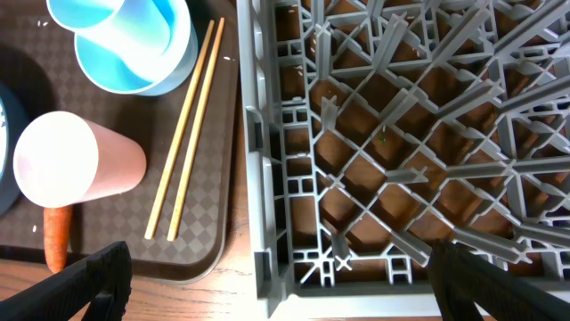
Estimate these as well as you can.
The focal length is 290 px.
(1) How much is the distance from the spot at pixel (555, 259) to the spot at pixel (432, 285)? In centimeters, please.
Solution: 24 cm
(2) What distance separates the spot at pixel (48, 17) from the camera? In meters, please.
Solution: 0.34 m
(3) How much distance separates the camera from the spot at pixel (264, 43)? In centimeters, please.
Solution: 24 cm
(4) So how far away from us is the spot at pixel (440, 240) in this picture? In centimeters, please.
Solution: 27 cm
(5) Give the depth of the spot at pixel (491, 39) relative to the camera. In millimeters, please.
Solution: 262 mm
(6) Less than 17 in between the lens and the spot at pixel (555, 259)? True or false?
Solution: true
